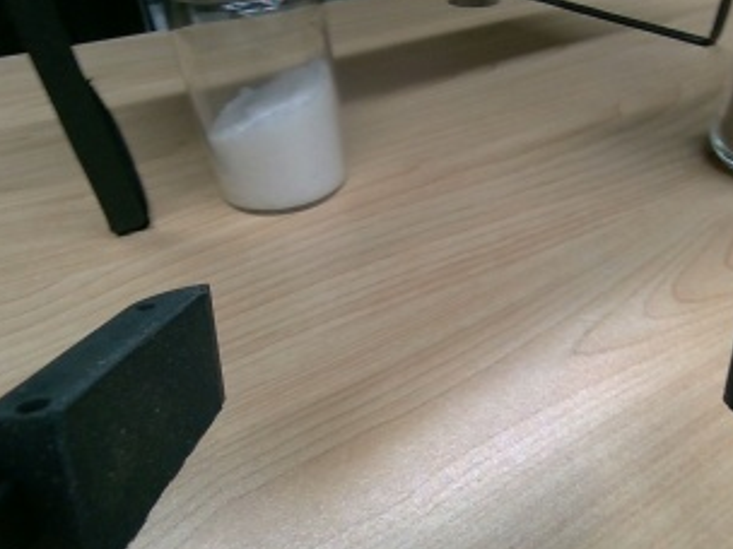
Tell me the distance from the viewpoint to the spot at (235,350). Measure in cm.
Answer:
13.1
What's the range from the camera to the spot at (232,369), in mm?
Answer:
126
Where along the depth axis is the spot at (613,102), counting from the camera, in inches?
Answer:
9.2
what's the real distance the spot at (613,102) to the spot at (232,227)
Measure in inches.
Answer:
7.2
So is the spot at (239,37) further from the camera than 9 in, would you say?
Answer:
no
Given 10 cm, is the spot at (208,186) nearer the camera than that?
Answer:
no
